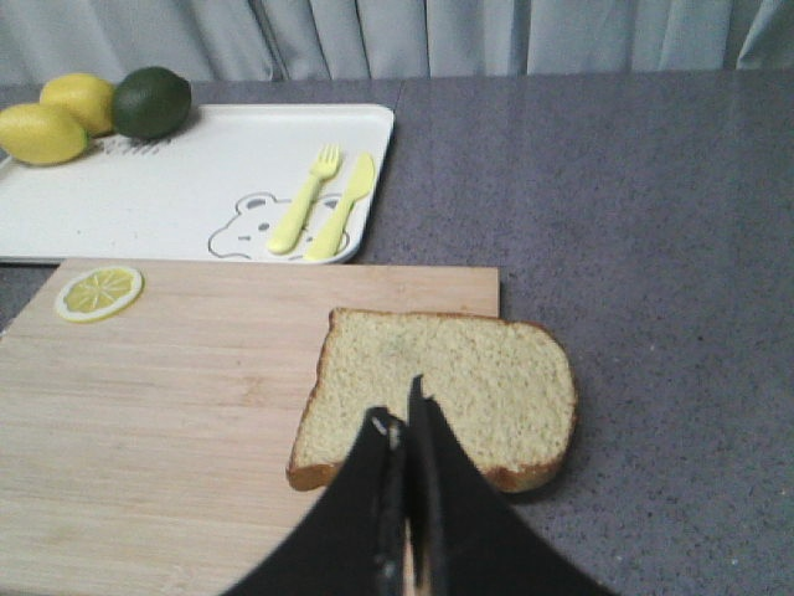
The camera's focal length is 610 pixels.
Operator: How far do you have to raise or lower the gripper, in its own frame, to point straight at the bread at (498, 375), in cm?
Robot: 9 cm down.
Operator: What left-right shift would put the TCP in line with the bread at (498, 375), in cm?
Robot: 5 cm to the right.
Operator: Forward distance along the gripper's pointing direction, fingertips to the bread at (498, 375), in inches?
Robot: About 8 in.
